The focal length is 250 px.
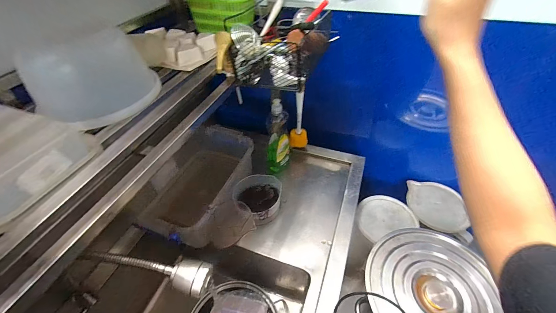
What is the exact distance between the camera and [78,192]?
1.068 feet

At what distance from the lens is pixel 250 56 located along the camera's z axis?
0.494 metres

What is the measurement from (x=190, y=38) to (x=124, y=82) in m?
0.219

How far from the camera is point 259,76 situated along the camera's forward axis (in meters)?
0.538

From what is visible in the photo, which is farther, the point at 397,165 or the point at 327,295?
the point at 397,165

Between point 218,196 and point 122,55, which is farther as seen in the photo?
point 218,196

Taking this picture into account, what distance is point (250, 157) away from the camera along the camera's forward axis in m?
0.841

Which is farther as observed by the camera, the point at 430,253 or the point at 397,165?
the point at 397,165

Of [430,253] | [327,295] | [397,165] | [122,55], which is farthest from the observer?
[397,165]

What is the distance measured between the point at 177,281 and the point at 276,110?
52.0 centimetres

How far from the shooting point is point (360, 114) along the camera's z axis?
1067mm

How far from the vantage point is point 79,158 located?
352 mm

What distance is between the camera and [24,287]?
24.7 centimetres

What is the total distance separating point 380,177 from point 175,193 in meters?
0.809

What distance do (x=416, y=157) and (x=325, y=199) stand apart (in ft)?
1.425

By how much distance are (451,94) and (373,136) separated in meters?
0.785

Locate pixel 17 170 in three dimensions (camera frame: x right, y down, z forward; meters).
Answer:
(-0.310, 0.017, 0.301)

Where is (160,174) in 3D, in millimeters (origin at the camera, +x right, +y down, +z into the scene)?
(-381, 60, 824)

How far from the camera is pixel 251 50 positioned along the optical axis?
485mm

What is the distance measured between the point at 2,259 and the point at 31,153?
0.125m

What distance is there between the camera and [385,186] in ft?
3.481

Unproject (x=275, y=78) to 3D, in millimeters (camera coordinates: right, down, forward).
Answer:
(-5, -154, 502)

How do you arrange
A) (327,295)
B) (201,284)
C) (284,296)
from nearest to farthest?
(201,284)
(327,295)
(284,296)
